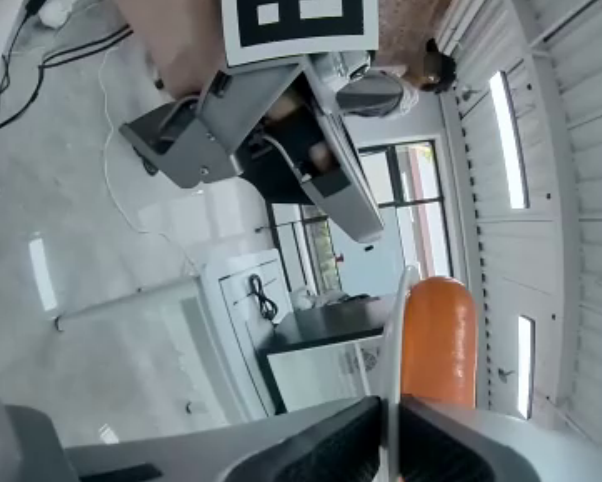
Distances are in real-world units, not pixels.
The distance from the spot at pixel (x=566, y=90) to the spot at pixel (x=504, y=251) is 1.90m.
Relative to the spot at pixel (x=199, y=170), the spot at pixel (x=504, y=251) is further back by 2.17m.
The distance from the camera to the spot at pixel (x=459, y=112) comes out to 3.00m.
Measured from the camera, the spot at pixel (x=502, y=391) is 2.52m away.
